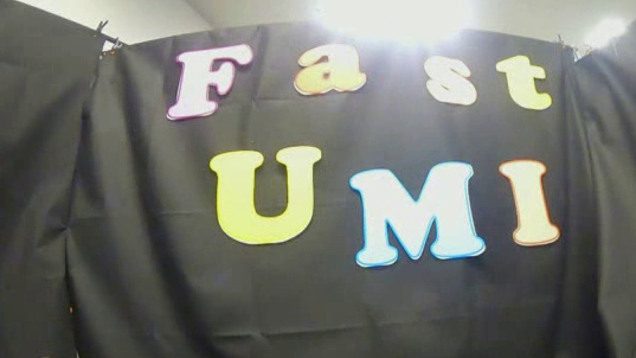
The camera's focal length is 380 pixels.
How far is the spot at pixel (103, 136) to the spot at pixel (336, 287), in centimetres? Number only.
88.2
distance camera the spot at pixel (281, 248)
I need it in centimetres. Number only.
102.3
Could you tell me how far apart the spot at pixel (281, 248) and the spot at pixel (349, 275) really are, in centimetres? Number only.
20.6
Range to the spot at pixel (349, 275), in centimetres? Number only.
97.7
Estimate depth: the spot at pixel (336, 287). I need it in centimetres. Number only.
96.9
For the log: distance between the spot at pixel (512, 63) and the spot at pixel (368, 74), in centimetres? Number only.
50.6
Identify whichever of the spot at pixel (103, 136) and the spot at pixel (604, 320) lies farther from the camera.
spot at pixel (103, 136)
